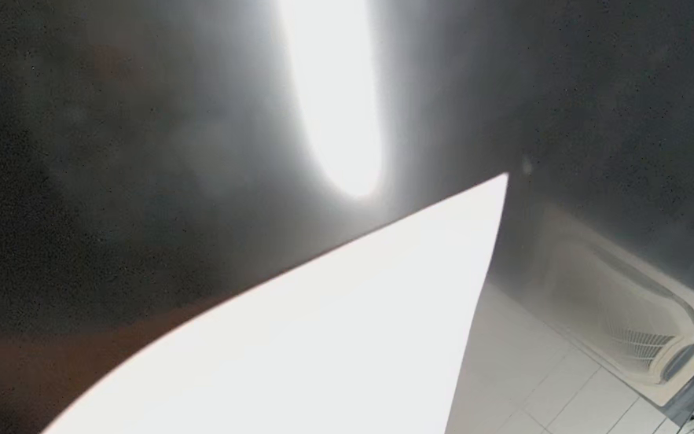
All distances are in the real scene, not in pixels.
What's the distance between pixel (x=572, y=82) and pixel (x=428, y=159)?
2.4 cm
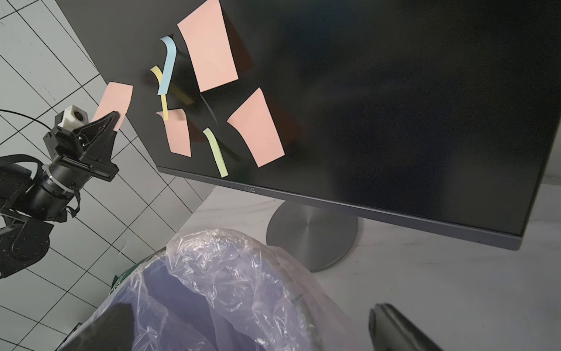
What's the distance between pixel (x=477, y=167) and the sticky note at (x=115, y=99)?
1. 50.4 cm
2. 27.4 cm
1
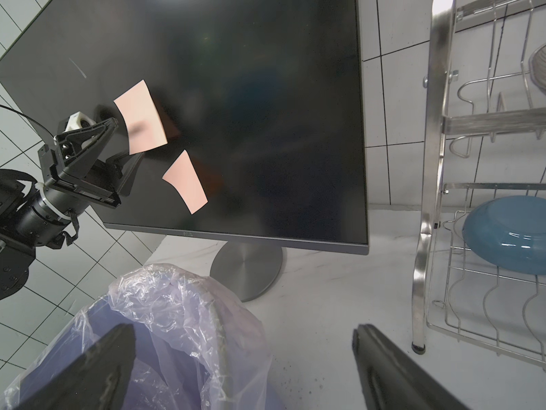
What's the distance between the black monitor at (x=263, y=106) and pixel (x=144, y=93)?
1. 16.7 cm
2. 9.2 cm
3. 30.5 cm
1
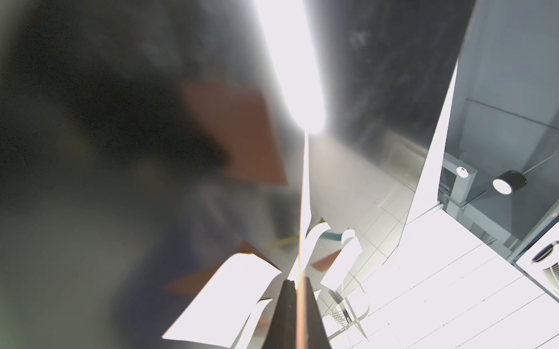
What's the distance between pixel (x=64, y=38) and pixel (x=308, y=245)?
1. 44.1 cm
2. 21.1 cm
2
